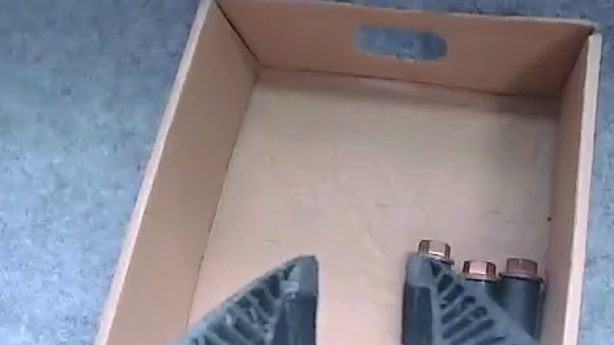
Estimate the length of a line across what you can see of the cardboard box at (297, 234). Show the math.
Actual size: about 19.0 cm
Edge pixels: (131, 222), (584, 257)
Apparent size = sqrt((584 - 131)^2 + (257 - 222)^2) = 454 px
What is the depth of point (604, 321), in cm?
28.2
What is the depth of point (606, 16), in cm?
33.2
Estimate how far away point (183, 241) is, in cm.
30.1
